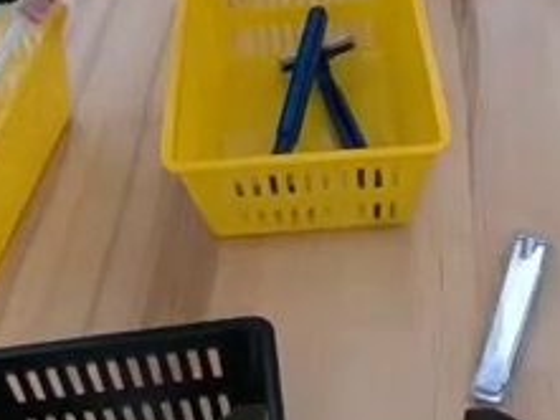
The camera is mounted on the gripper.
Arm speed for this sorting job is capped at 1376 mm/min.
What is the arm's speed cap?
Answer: The arm's speed is capped at 1376 mm/min.
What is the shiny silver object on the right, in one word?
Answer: Clipper
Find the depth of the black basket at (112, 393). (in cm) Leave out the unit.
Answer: 28.2
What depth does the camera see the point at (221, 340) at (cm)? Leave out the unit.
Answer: 27.2
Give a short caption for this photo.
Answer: Two blue razors lie in a yellow basket on a wooden table, with a silver nail clipper nearby.
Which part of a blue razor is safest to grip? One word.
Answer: Handle
